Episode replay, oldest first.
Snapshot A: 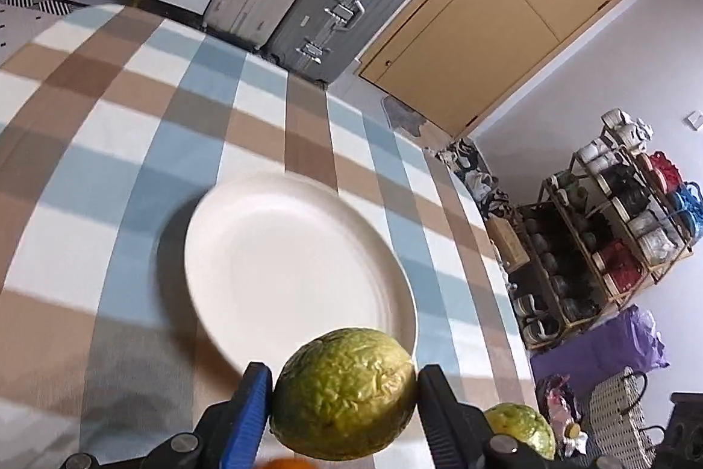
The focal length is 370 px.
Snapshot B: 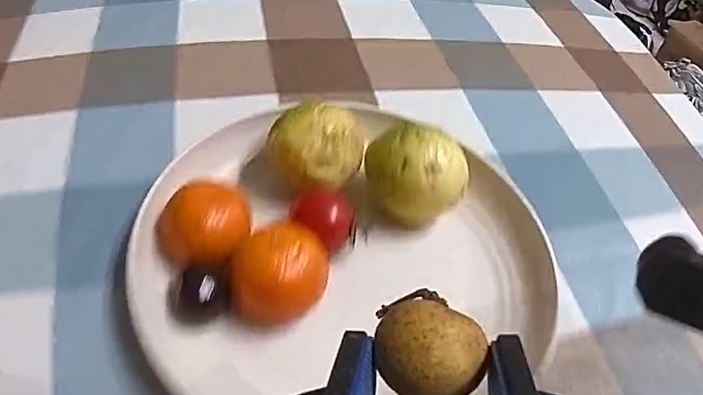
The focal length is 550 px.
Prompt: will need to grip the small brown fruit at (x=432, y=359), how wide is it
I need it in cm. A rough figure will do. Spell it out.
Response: Three centimetres.

